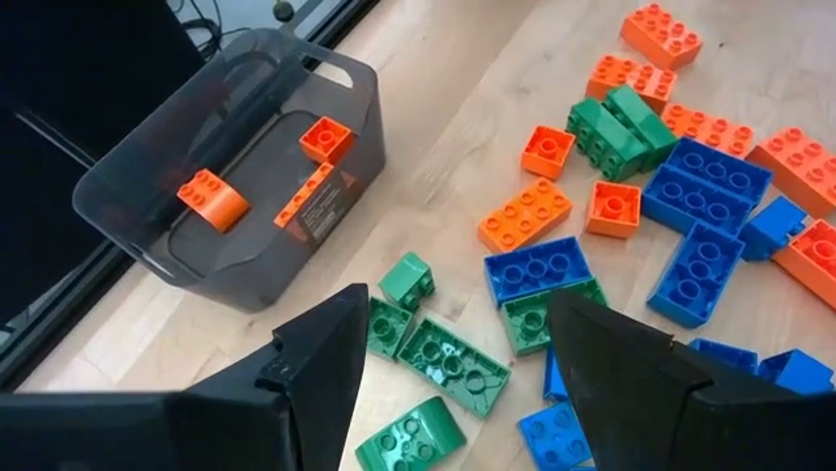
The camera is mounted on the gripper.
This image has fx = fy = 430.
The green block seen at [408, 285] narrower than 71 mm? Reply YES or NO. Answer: YES.
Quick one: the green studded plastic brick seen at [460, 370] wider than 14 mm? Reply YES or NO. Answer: YES.
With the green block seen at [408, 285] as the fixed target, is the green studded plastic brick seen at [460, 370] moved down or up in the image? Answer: Up.
